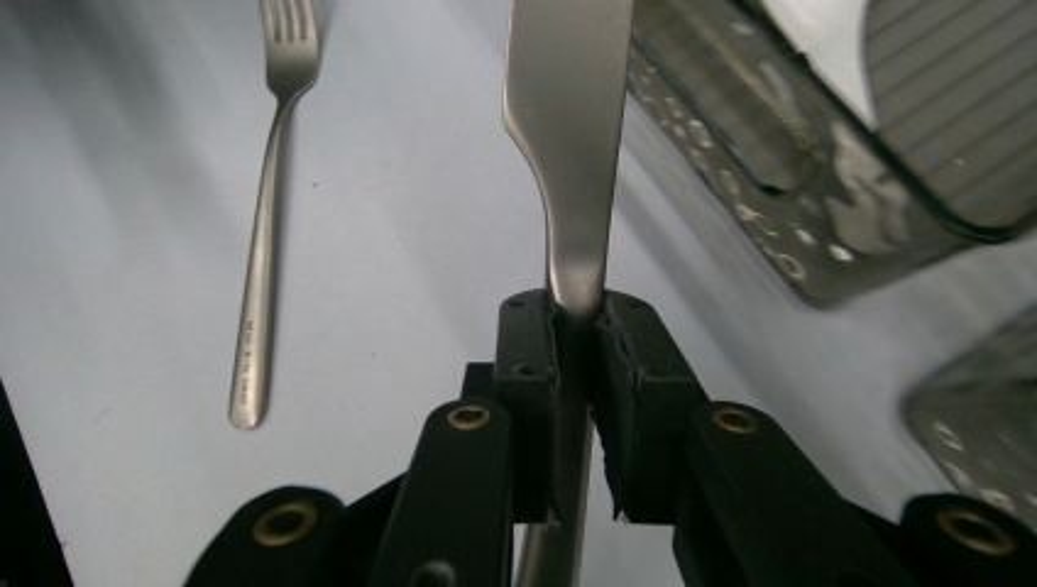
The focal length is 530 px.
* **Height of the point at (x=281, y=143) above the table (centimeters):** 0.0
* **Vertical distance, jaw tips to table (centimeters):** 7.1
